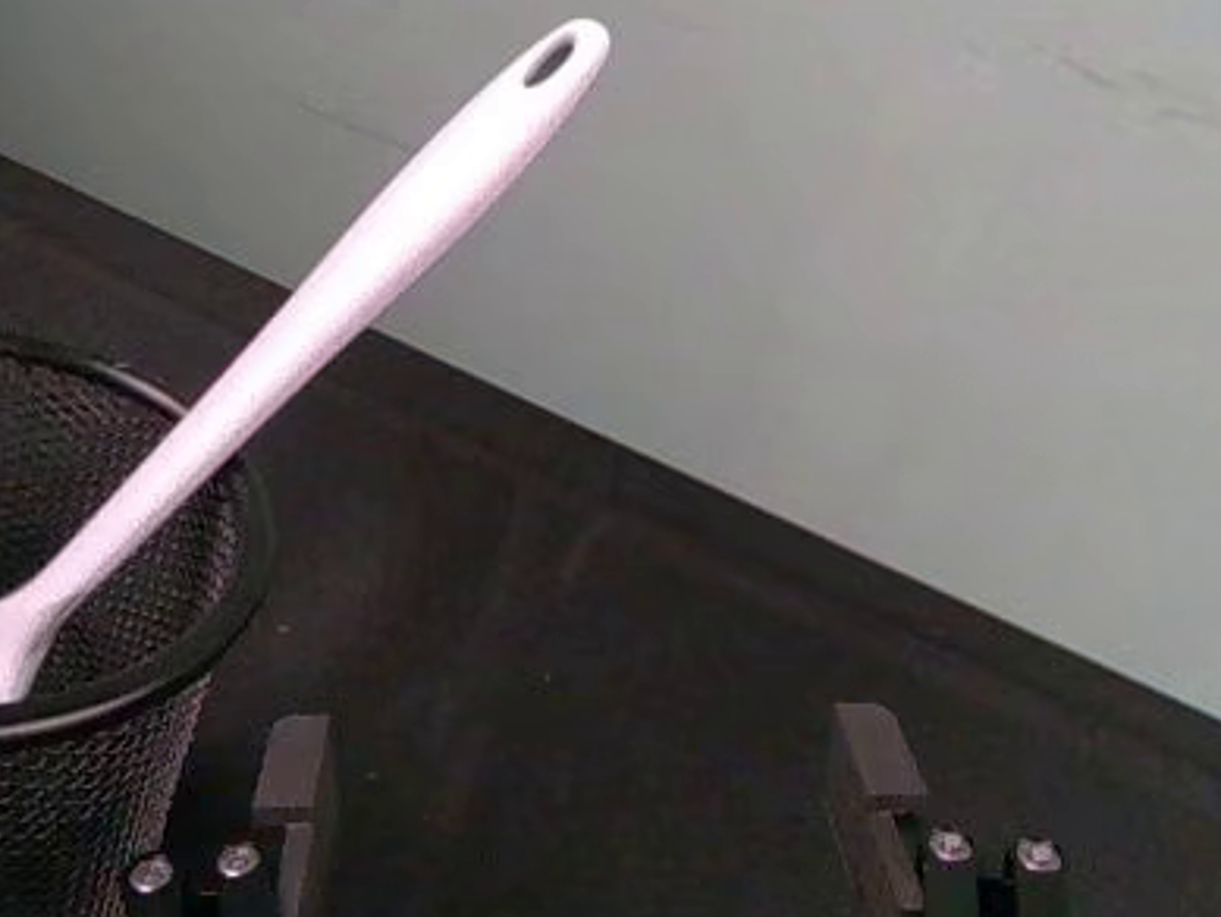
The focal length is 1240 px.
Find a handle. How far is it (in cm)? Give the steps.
Pixel: (459, 174)
Edges: (16, 618), (604, 29)
Apparent size = sqrt((604 - 16)^2 + (618 - 29)^2) = 832 px
Physical size ≈ 13.0 cm
Depth = focal length * physical size / apparent size = 1240 * 13.0 / 832 = 19.4 cm
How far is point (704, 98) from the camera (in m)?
0.69
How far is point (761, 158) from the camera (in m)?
0.69
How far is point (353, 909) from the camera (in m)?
0.27
